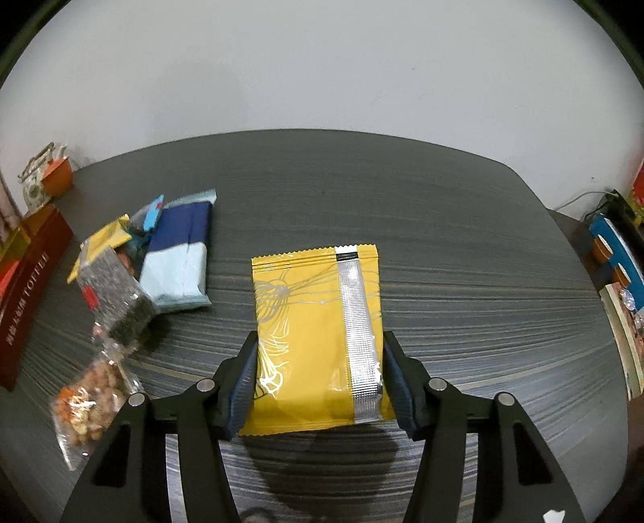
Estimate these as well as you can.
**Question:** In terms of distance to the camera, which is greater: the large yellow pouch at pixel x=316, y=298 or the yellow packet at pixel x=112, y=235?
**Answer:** The yellow packet

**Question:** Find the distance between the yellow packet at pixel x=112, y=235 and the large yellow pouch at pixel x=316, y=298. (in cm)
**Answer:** Approx. 20.0 cm

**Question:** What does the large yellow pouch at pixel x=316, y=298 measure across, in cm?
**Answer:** Approx. 5.4 cm

